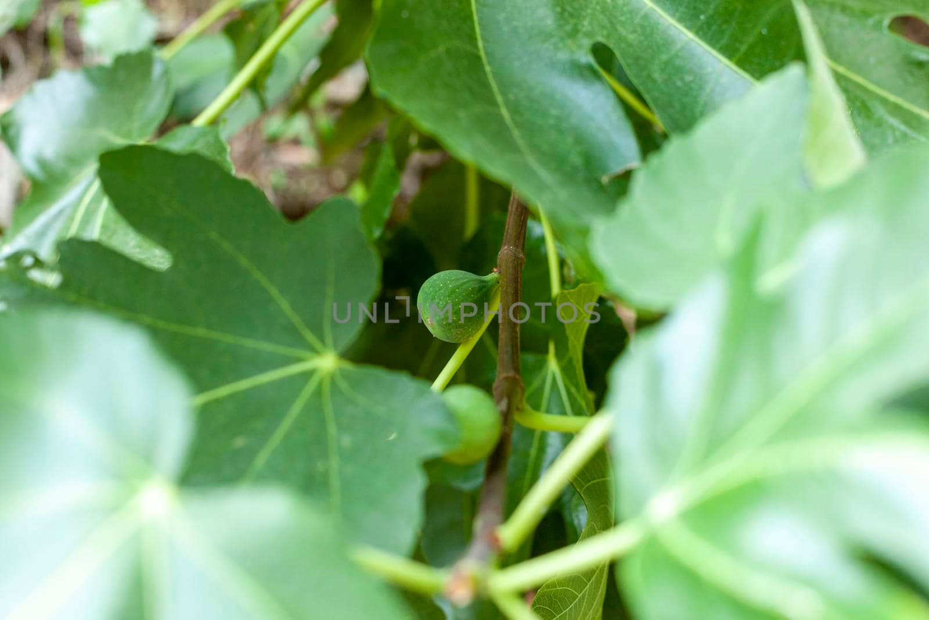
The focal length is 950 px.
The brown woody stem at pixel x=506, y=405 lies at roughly three hundred seven millimetres from the camera.
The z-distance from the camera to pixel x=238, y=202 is two hundred eighty-two millimetres.
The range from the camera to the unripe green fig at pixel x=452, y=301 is three hundred forty-three millimetres.
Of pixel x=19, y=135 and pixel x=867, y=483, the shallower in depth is pixel x=867, y=483.
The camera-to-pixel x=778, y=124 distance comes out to two hundred forty-seven millimetres.
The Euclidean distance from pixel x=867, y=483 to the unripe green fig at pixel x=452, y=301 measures one hundred sixty-nine millimetres.
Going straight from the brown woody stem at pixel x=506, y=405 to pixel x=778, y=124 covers one hundred twenty millimetres.
